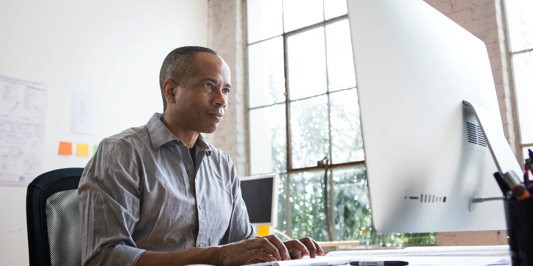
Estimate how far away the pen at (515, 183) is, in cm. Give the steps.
Opposite edges: (506, 172), (524, 198)
Physical size across the view ≈ 3.8 cm
Size in pixels = √((524 - 506)² + (198 - 172)²) = 32 px
Focal length ≈ 430 px
Distance = focal length × physical size / size in pixels = 430 × 3.8 / 32 = 51.1 cm
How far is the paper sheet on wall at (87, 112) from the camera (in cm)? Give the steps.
Opposite edges: (85, 91), (85, 134)
Physical size across the view ≈ 27.9 cm
Size in pixels = 134 - 91 = 43 px
Distance = focal length × physical size / size in pixels = 430 × 27.9 / 43 = 279.0 cm
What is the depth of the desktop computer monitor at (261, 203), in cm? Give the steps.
Opposite edges: (257, 175), (257, 225)
Physical size across the view ≈ 29.6 cm
Size in pixels = 225 - 175 = 50 px
Distance = focal length × physical size / size in pixels = 430 × 29.6 / 50 = 254.6 cm
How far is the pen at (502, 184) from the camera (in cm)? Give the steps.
Opposite edges: (495, 172), (507, 197)
Physical size across the view ≈ 3.4 cm
Size in pixels = √((507 - 495)² + (197 - 172)²) = 28 px
Distance = focal length × physical size / size in pixels = 430 × 3.4 / 28 = 52.2 cm
